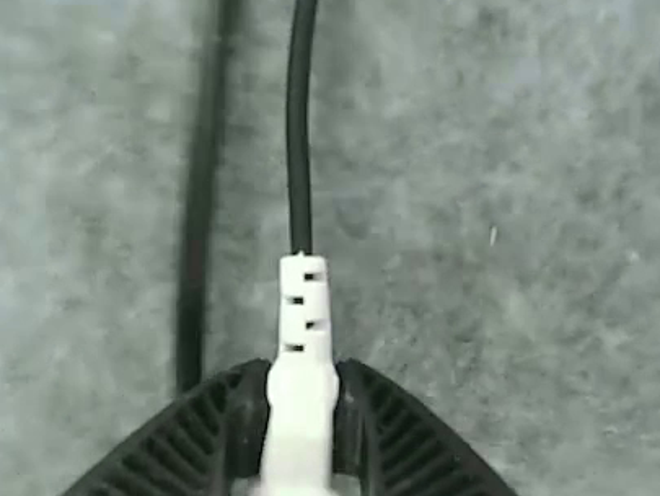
[request] Estimate the distance between the camera and the small white two-prong plug at pixel (302, 421). Measure in inches. Number only.
[reply] 4.6
[request] Tell me how far into the scene the surface at (211, 211) sits, measured from the camera. Measure in inches. Number only.
[reply] 5.1
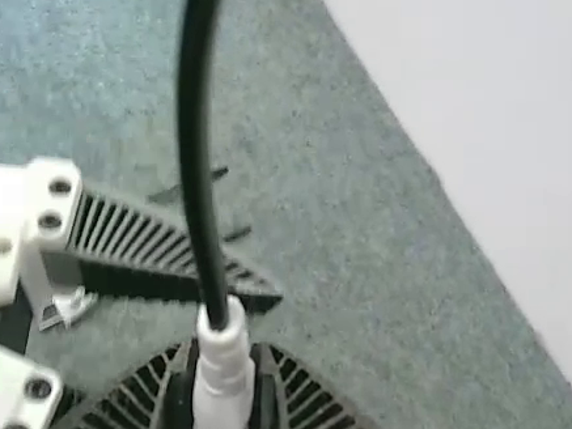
[request] Estimate the distance between the camera and the surface at (491, 196). Measure in inches. Number only.
[reply] 22.4
[request] Tell me how far into the scene the surface at (132, 355) sits, measured from the camera. Measure in inches. Number only.
[reply] 15.3
